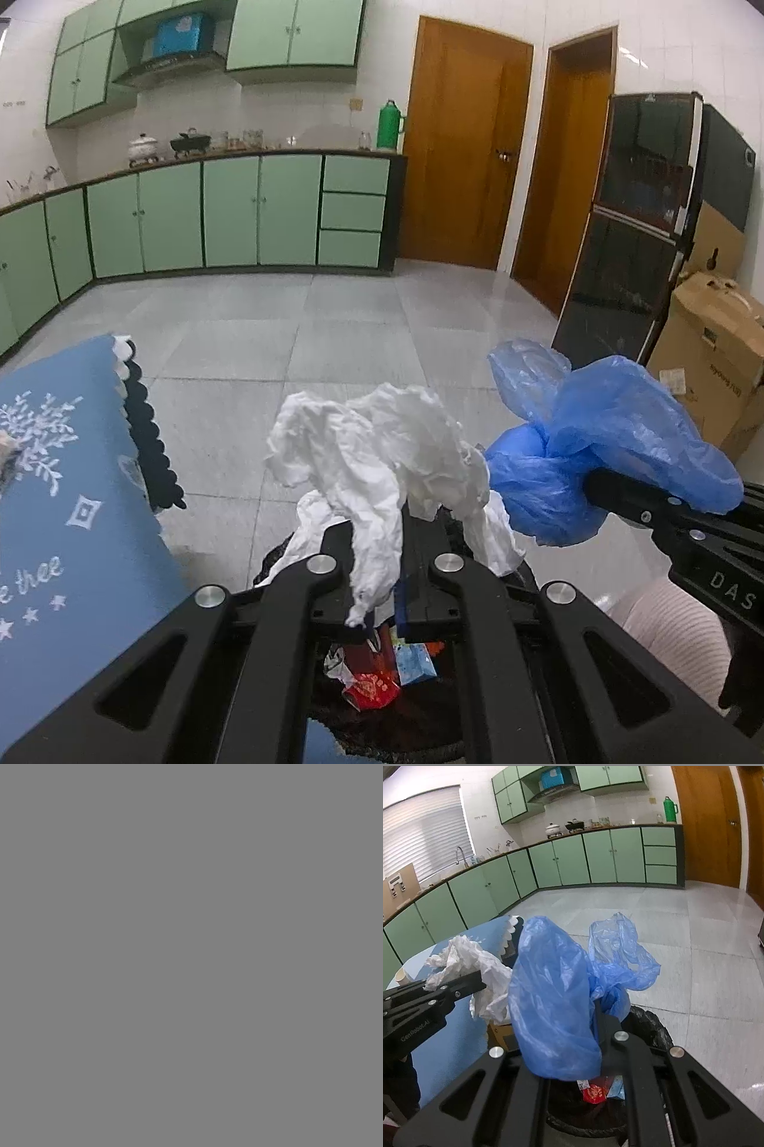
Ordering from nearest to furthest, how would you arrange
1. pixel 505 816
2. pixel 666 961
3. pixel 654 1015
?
pixel 654 1015
pixel 666 961
pixel 505 816

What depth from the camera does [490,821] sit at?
2055 mm

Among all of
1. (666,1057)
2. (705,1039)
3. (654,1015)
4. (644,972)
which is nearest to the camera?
(666,1057)

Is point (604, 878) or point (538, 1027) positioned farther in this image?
point (604, 878)

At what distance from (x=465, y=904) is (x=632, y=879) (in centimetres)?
194.5

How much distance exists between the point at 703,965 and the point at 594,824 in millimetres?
2013

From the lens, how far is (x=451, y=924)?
1.59 meters

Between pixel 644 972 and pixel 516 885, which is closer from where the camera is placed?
pixel 644 972

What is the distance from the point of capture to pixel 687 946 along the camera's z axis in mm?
952

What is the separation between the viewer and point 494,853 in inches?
91.04

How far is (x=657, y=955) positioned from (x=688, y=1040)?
544mm

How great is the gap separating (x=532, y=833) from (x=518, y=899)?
4.524 ft

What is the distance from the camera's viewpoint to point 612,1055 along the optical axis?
0.07 meters

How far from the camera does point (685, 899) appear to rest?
1.48m

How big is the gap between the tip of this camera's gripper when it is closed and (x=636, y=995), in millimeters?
732

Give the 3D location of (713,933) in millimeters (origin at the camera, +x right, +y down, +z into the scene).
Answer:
(988, -170, 985)

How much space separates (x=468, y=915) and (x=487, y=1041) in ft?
6.41

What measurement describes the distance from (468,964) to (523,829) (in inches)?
136.60

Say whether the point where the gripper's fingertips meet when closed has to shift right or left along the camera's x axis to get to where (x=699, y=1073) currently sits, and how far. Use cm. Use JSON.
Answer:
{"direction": "right", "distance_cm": 3.7}

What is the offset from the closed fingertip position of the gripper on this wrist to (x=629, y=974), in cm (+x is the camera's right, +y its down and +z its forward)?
(3.3, -2.3, 0.7)

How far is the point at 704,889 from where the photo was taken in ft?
5.35

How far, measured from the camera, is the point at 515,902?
7.693 ft

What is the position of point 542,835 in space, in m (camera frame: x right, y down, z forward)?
(-0.564, -2.048, 2.534)

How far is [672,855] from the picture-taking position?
58.34 inches

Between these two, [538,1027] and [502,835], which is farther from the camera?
[502,835]

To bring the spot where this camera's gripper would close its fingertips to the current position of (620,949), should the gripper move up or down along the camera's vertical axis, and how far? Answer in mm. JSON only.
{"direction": "up", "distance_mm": 44}

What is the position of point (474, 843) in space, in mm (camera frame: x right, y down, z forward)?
(-1523, -1683, 1982)
